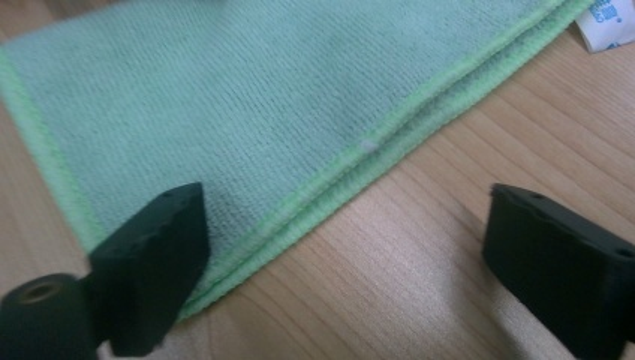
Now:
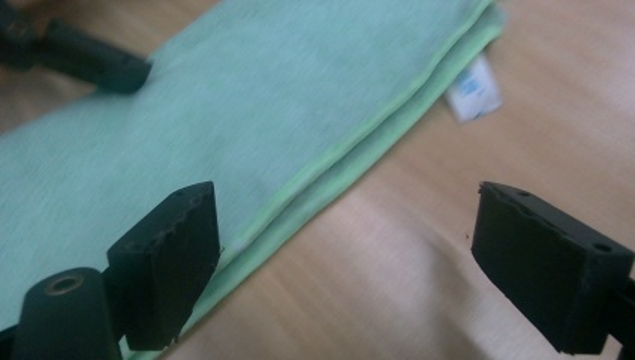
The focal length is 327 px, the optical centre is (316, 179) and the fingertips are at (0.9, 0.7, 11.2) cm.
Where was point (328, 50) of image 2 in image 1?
out of view
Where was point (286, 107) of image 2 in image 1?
[408, 13]
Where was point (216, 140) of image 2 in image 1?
[331, 39]
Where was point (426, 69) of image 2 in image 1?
out of view
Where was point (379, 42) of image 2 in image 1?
out of view
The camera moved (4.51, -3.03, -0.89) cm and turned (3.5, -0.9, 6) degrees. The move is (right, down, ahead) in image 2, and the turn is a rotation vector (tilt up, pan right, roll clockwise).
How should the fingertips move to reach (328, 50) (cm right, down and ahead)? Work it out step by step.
In image 1: out of view, so can't triangulate
Depth by eye ≈ 15.4 cm
Right of the camera = (x - centre x) × depth / focal length = (328 - 316) × 15.4 / 327 = 0.6 cm
Down from the camera = (y - centre y) × depth / focal length = (50 - 179) × 15.4 / 327 = -6.1 cm
Offset = (right, down, depth) - fingertips = (0.6, -6.1, 15.4) - (0.9, 0.7, 11.2) = (-0.3, -6.8, 4.2) cm
Would closing now pinch that exact spot? no
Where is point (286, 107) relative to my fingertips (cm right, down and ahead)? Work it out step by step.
In image 1: (408, 13)
Lens distortion: small
Without the rotation = (408, 13) rotated by (-3.5, 0.9, -6) degrees = (394, 28)
Disparity in x = 394 - 286 = 108 px
Pixels from centre = 394 - 316 = 78 px
Depth = (focal length × move right - pixels from centre × move ahead) / disparity = (327 × 4.51 - 78 × (-0.89)) / 108 = (1474.77 - (-69.42)) / 108 = 1544.19 / 108 = 14.3 cm
Right of the camera = (x - centre x) × depth / focal length = (286 - 316) × 14.3 / 327 = -1.3 cm
Down from the camera = (y - centre y) × depth / focal length = (107 - 179) × 14.3 / 327 = -3.1 cm
Offset = (right, down, depth) - fingertips = (-1.3, -3.1, 14.3) - (0.9, 0.7, 11.2) = (-2.2, -3.8, 3.1) cm
Would closing now pinch that exact spot? no
